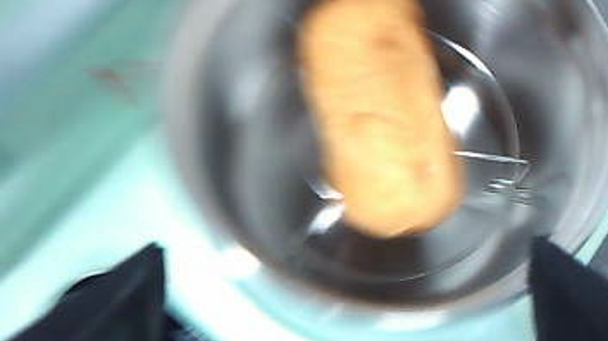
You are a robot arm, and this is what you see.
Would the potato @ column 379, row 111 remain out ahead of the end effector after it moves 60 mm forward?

Yes

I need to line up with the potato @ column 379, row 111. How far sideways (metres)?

0.011 m to the right

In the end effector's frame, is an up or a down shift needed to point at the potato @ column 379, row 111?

Down

